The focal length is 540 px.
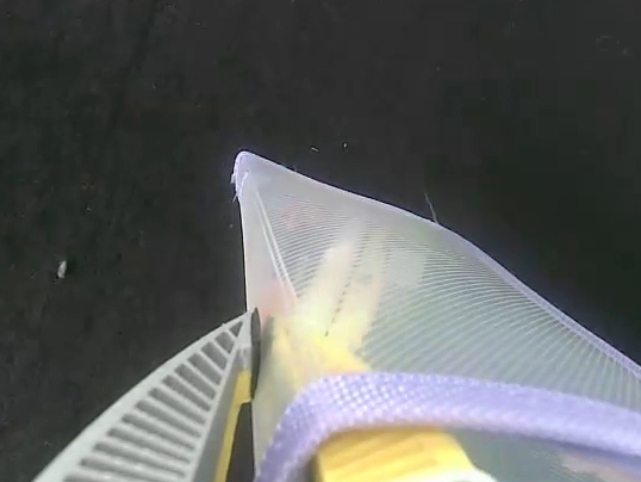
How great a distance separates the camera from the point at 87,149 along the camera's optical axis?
0.262m

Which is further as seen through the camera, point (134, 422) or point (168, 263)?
point (168, 263)

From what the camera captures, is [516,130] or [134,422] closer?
[134,422]

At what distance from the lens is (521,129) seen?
1.011 ft

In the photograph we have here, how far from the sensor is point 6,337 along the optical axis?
0.251m

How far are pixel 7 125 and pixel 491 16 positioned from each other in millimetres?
257

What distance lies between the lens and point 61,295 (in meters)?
0.256

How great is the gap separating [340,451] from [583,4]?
0.324m

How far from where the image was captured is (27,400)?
25.3 cm

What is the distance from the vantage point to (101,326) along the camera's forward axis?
0.853 ft

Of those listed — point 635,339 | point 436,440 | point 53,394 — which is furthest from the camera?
point 635,339

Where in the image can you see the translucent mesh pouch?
(425,310)

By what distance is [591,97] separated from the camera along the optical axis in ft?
1.040

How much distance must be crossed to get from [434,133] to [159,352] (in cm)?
18.4

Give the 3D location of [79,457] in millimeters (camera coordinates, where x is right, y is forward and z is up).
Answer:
(-36, 81, -32)

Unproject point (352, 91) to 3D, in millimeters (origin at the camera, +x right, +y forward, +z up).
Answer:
(17, 287, 79)

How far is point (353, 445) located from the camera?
8.0 centimetres

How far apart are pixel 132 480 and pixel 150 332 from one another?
19.4 centimetres
